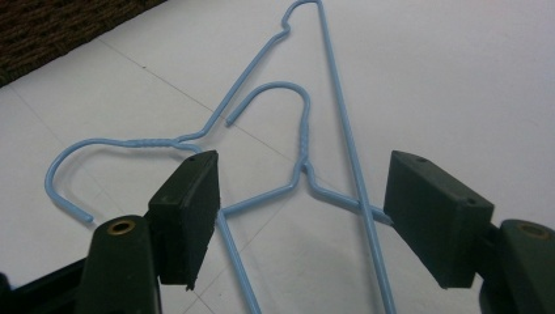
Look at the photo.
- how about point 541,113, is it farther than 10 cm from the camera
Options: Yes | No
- Yes
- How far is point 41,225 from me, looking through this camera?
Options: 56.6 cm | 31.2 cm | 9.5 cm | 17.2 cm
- 17.2 cm
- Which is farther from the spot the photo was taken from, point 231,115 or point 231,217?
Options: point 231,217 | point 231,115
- point 231,115
